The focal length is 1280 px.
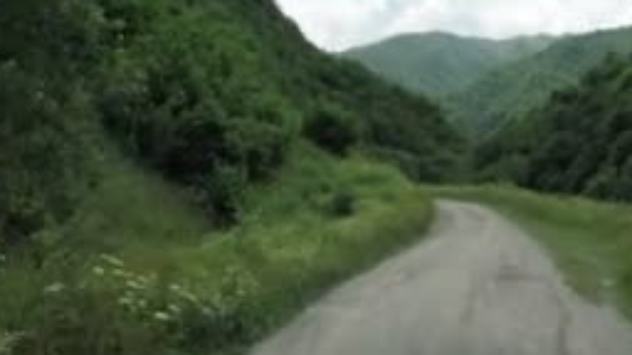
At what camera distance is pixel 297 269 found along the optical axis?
21090 mm

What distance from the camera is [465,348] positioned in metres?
15.0

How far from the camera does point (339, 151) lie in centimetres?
7042

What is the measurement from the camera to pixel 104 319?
35.4 ft

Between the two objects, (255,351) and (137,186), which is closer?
(255,351)

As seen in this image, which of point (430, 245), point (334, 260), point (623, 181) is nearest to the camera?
point (334, 260)

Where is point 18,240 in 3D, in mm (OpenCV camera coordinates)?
(-3830, 820, 17001)

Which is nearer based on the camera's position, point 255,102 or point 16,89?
point 16,89

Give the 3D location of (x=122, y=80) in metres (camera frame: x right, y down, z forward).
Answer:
(-2.63, -1.33, 17.84)

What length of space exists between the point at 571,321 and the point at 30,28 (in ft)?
26.6

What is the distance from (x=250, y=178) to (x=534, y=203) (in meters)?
18.7

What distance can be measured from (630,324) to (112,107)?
18247mm

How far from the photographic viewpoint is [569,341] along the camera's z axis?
51.1ft

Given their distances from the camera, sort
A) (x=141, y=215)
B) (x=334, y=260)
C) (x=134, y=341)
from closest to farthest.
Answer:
1. (x=134, y=341)
2. (x=334, y=260)
3. (x=141, y=215)

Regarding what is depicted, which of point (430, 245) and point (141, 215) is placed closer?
point (141, 215)

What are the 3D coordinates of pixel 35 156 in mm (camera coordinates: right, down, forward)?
(-3273, -243, 15425)

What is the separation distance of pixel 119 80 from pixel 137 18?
19492 mm

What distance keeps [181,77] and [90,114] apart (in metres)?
25.0

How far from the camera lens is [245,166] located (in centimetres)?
4167

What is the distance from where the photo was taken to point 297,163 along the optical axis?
51.5 m

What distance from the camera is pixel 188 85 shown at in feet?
134

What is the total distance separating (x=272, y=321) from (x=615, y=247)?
16.3 metres

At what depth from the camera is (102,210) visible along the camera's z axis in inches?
1063
